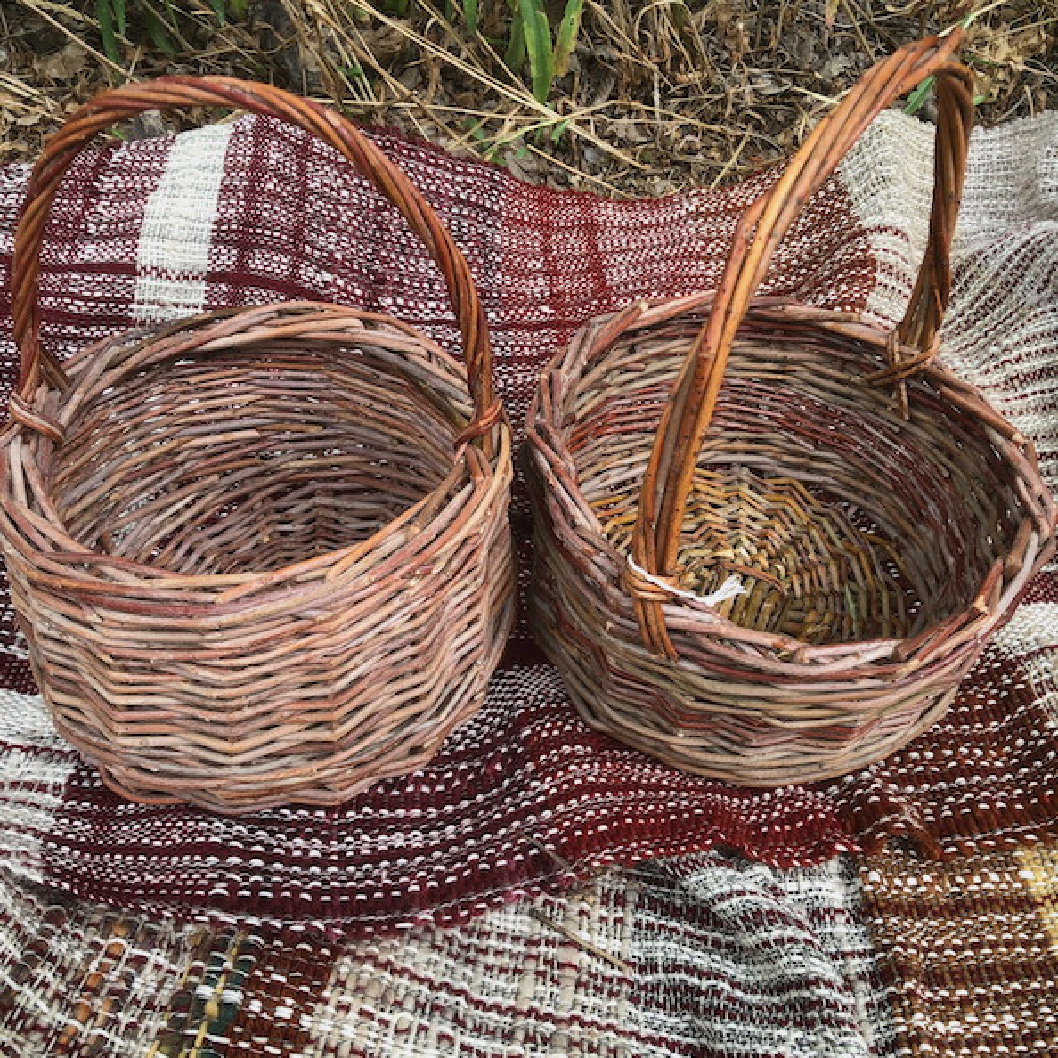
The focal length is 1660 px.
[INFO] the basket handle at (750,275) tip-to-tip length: 29.1 centimetres
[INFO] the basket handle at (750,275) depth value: 72.5 centimetres
